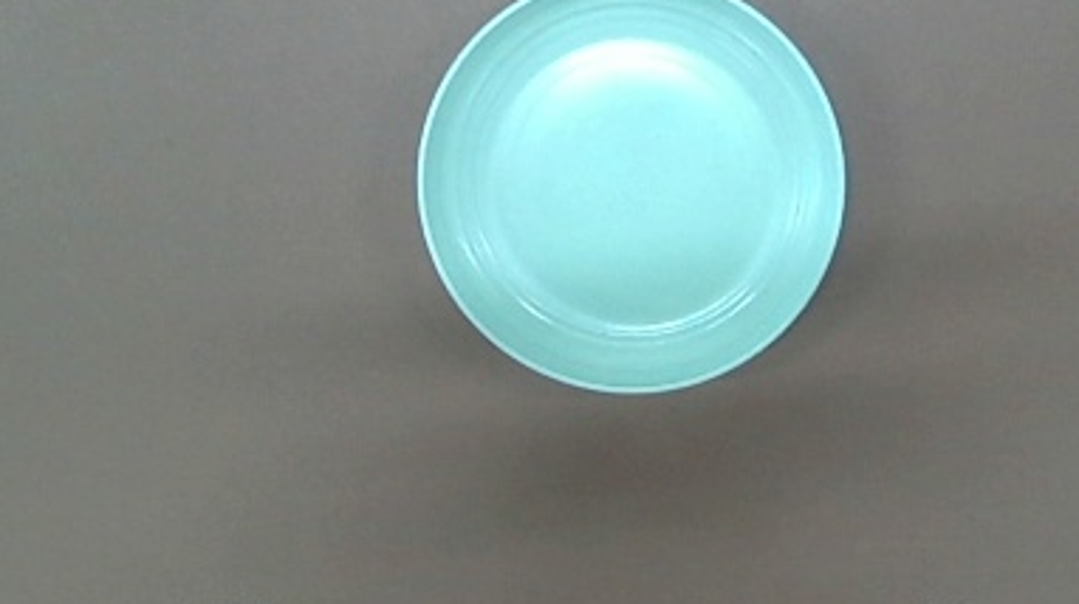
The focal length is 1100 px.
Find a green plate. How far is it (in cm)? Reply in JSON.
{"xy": [634, 148], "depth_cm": 52.1}
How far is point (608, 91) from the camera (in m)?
0.517
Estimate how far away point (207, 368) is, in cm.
54.0
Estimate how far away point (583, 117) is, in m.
0.519
